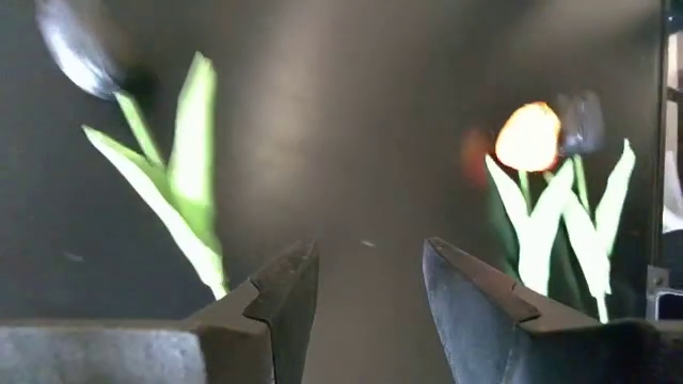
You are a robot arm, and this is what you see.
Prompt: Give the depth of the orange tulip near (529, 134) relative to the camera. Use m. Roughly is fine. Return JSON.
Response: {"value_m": 0.22}

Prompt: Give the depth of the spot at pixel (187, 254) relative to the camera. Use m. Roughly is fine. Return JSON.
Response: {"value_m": 0.18}

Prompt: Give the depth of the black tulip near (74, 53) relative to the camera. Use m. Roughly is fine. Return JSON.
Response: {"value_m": 0.15}

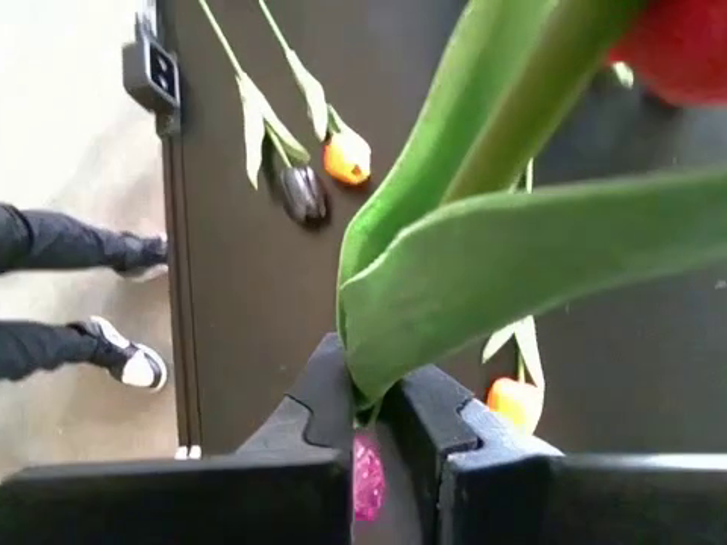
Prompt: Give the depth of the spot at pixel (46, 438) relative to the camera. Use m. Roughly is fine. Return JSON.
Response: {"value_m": 1.32}

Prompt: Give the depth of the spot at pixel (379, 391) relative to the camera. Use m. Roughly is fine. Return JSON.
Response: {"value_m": 0.09}

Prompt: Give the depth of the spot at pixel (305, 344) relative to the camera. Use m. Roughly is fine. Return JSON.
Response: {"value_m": 0.40}

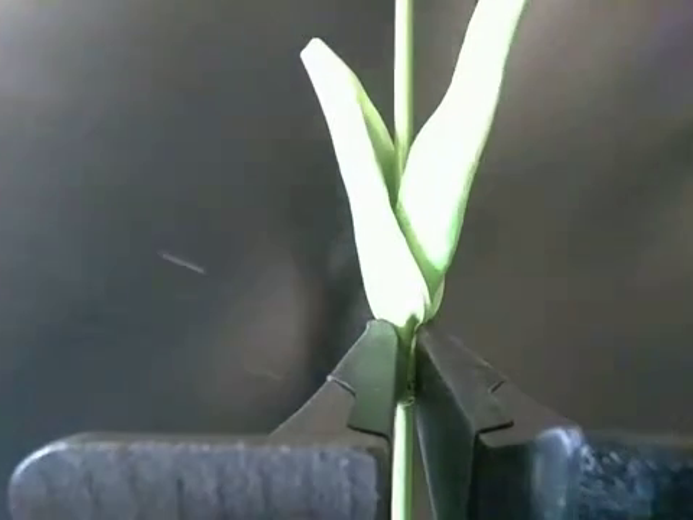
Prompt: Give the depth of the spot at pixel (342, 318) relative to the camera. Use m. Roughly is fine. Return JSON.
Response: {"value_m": 0.17}

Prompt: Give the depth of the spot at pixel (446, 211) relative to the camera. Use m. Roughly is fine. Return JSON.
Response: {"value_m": 0.11}

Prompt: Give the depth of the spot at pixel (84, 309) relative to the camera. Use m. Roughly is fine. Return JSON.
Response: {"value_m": 0.16}

